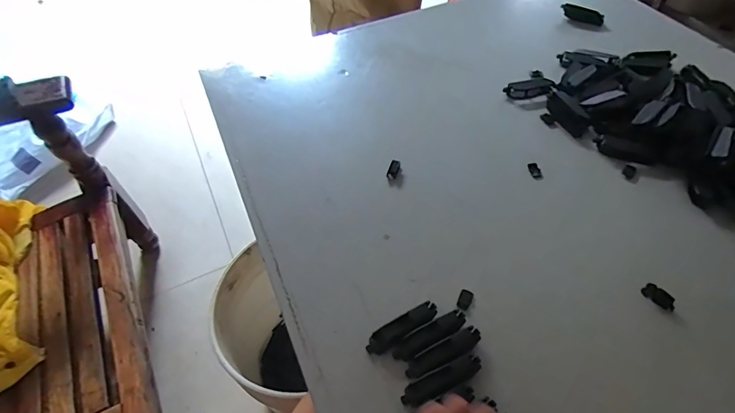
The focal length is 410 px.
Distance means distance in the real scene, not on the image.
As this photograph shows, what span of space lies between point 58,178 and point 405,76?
132.4 centimetres

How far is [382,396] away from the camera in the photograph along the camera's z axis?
1.204 ft

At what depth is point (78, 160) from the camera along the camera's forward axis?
0.857 meters

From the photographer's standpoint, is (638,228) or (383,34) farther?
(383,34)

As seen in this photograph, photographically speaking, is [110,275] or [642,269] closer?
[642,269]

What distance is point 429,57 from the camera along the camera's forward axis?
694 millimetres

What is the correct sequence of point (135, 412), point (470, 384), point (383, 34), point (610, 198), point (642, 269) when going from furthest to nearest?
point (383, 34) > point (135, 412) > point (610, 198) > point (642, 269) > point (470, 384)

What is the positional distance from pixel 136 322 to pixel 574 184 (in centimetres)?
71.7

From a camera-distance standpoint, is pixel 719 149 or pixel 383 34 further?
pixel 383 34

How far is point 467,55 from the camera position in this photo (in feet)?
2.267

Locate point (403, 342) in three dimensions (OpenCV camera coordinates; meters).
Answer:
(0.033, 0.127, 0.387)

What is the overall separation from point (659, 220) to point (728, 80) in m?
0.314

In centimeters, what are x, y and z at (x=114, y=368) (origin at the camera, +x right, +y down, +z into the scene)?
(-39.9, 25.4, 64.9)

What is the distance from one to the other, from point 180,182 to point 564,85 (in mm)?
1221

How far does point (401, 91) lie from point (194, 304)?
77.2 cm

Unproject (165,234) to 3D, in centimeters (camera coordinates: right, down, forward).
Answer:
(-60.1, 8.2, 122.8)

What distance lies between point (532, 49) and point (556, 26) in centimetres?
8.3

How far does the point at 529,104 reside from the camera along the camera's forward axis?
0.602 metres

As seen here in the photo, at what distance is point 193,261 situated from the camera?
1.134 meters

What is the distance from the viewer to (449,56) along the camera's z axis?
69.3cm

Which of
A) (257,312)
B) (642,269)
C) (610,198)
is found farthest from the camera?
(257,312)

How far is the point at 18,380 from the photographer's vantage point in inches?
26.12

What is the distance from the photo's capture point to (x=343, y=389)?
37.6 cm
